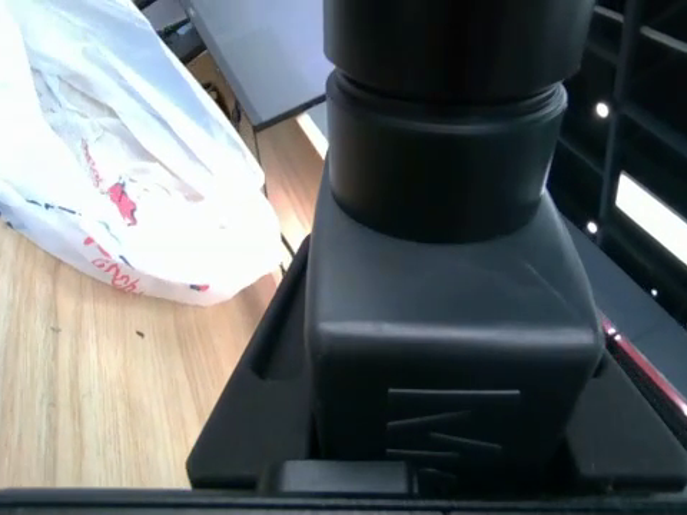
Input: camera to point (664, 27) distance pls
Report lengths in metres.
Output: Depth: 2.815 m.
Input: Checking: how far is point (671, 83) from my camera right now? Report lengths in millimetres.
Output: Point (671, 83) sits about 2892 mm away.
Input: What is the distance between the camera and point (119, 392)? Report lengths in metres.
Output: Around 0.246 m.
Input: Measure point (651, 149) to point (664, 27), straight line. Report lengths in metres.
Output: Around 0.818 m, point to point.
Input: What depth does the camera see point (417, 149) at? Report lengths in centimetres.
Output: It's about 6.3 cm away.
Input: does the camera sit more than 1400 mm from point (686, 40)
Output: yes
